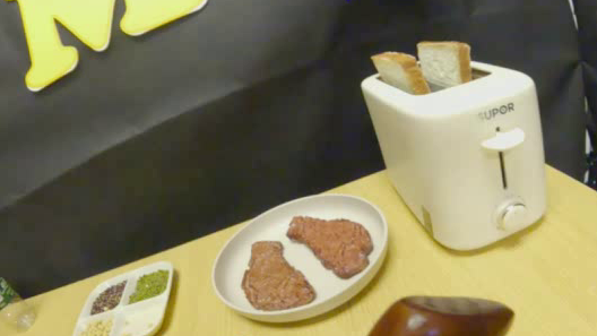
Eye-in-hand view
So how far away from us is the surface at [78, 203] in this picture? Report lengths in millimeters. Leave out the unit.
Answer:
564
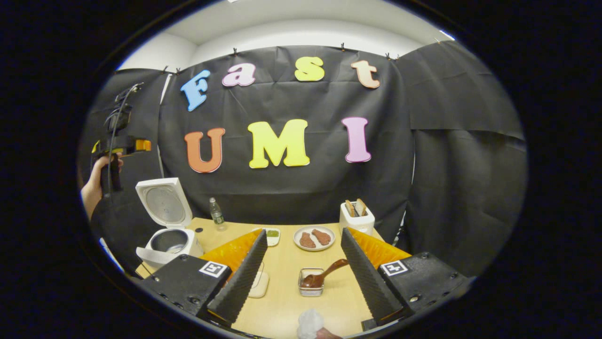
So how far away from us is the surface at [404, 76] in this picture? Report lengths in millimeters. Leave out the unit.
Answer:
719
